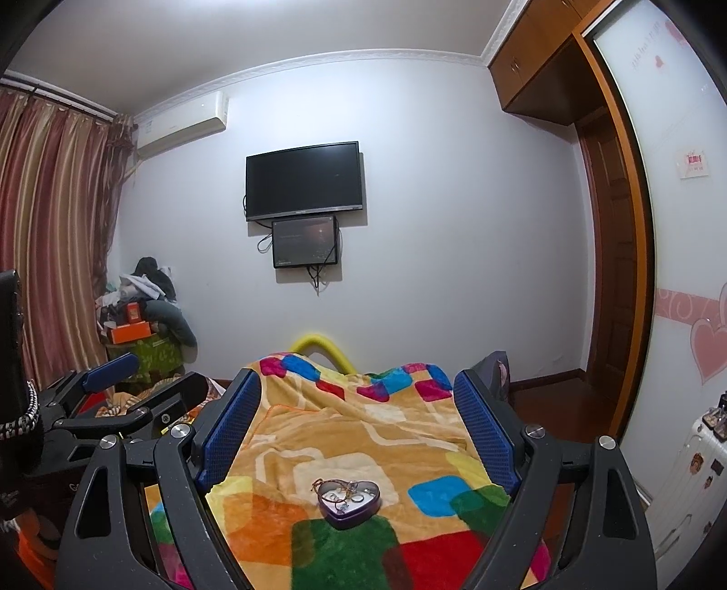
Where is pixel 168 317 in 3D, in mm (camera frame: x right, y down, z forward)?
(-1228, 114, 1563)

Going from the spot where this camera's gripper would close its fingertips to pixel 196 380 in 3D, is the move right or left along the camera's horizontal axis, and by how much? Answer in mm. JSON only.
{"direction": "left", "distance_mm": 89}

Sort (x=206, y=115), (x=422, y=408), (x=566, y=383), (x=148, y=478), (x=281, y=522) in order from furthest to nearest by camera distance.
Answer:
1. (x=566, y=383)
2. (x=206, y=115)
3. (x=422, y=408)
4. (x=281, y=522)
5. (x=148, y=478)

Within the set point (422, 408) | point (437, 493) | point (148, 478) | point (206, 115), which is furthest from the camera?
point (206, 115)

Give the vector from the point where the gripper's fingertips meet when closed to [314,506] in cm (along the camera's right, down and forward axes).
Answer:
(-6.7, 30.3, 23.8)

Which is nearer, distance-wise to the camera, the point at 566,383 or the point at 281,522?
the point at 281,522

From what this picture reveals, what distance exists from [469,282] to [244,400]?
1.710m

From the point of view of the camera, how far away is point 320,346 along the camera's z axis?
1.706 m

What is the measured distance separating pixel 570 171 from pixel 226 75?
8.957ft

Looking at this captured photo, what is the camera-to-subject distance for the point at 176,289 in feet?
5.719

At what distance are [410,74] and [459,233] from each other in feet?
3.913

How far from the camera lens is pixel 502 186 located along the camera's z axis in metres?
1.534

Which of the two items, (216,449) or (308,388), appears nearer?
(216,449)

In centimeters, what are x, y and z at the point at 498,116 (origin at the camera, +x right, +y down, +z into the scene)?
(100.3, -128.2, 145.7)

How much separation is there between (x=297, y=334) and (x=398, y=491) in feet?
4.635

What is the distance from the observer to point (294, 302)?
1.712 m

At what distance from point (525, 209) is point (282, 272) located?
1640 millimetres

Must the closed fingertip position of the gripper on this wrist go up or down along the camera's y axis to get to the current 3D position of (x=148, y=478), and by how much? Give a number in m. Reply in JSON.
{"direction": "down", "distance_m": 0.026}

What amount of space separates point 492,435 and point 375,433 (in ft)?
1.781

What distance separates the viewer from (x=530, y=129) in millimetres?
1449

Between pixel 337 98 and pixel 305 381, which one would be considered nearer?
pixel 305 381

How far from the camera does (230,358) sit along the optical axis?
1.788 metres

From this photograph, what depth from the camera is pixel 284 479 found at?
43.4 cm

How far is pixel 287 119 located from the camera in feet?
5.082

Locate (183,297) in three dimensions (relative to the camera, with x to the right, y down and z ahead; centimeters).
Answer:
(-122.7, -1.6, 174.8)

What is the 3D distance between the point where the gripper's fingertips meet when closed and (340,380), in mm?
950

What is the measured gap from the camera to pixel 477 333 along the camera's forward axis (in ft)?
5.501
